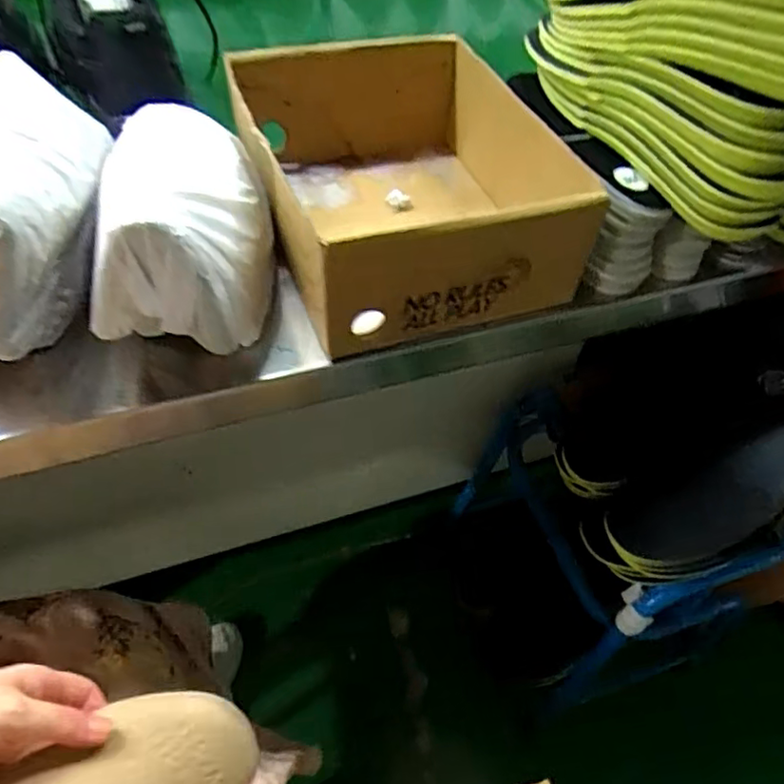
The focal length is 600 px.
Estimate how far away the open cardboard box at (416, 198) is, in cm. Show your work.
Edge pixels: (285, 260), (603, 185)
Real size ≈ 27.6 cm
Apparent size = √((603 - 285)² + (260 - 185)²) = 327 px
Depth = focal length × real size / apparent size = 600 × 27.6 / 327 = 50.6 cm
